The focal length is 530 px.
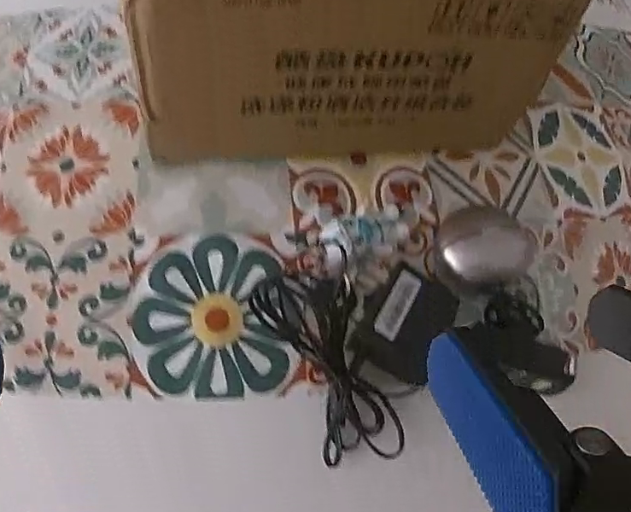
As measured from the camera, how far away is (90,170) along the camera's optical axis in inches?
11.59

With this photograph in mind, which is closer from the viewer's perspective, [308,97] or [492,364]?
[492,364]

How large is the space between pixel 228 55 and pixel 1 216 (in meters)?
0.173

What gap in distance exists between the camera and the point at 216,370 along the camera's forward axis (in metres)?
0.265

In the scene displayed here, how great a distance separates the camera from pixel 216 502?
0.790 feet

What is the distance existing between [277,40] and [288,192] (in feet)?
0.357

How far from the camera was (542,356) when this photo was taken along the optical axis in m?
0.269

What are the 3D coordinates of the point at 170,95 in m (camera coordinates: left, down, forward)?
(0.070, -0.078, 0.240)

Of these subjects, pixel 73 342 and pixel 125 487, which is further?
pixel 73 342

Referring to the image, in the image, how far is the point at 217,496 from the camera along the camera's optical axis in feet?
0.794

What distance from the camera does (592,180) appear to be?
1.161 ft

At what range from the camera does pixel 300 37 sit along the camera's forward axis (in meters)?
0.217

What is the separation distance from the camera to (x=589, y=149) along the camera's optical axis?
36.5 centimetres

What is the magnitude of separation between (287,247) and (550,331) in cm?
17.3

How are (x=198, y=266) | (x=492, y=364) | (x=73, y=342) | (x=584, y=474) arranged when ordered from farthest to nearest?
(x=198, y=266), (x=73, y=342), (x=492, y=364), (x=584, y=474)

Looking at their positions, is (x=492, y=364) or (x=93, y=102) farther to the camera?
(x=93, y=102)

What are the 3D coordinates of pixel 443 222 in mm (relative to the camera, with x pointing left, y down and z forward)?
(-75, -18, 300)

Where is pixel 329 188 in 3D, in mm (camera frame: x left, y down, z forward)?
(-8, -41, 315)

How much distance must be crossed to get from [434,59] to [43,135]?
0.242m

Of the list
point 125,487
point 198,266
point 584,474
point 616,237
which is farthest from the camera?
point 616,237

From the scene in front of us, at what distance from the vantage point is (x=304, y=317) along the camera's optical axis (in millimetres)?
283

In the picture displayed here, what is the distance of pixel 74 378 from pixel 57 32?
0.257 meters

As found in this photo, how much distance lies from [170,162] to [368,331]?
0.512 feet
